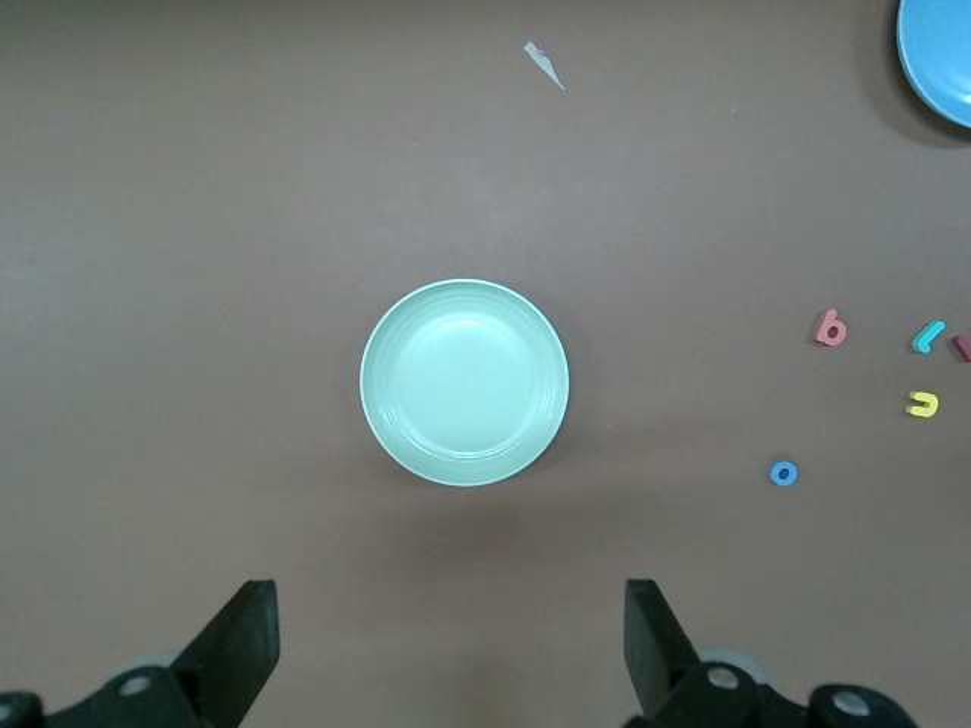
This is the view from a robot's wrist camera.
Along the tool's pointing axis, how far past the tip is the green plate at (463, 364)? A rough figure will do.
41 cm
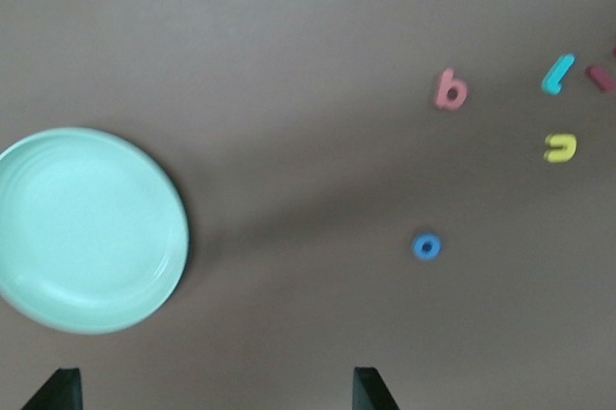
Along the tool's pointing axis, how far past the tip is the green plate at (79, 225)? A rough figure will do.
28 cm
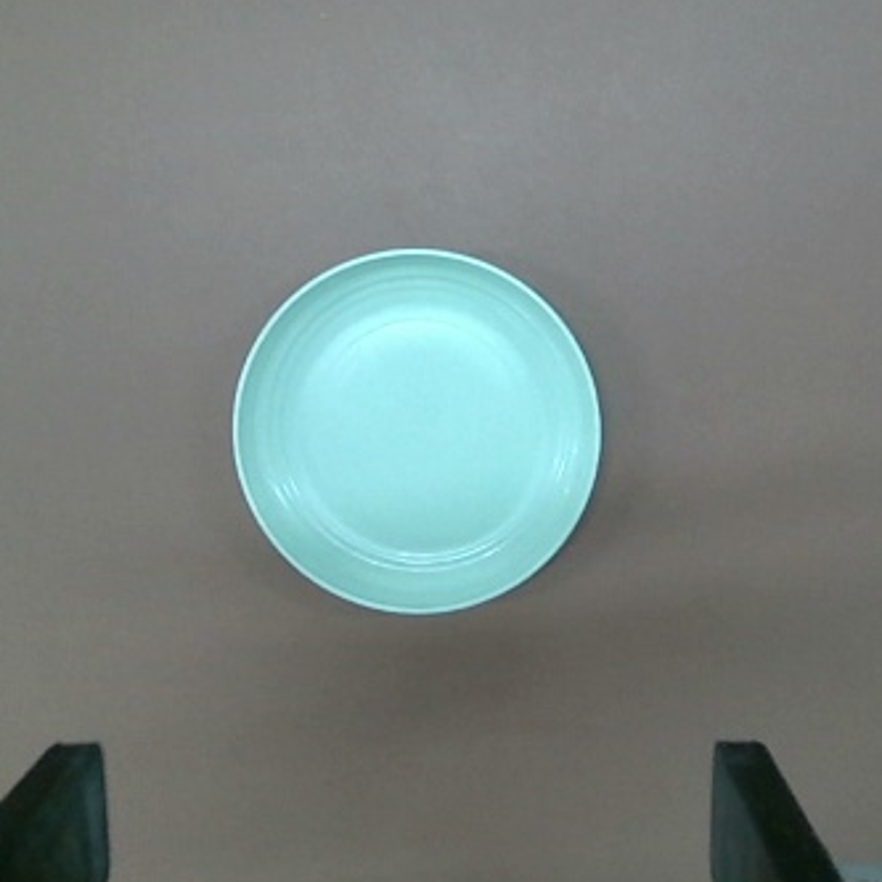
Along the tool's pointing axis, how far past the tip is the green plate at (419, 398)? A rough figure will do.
41 cm
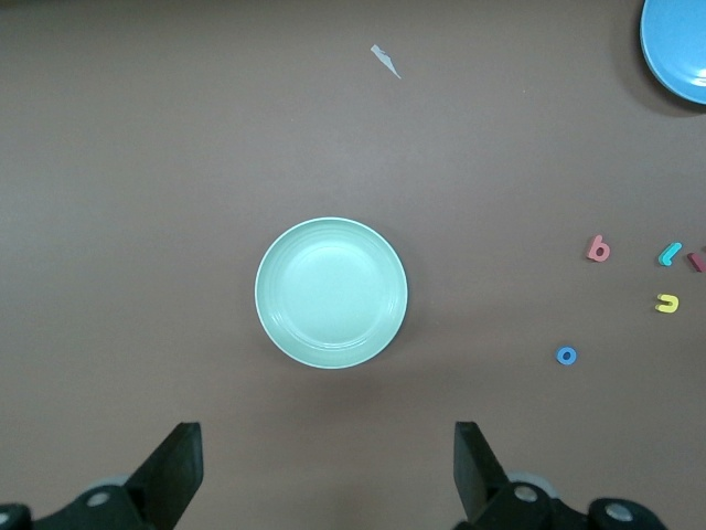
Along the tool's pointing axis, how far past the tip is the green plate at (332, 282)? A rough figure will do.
41 cm
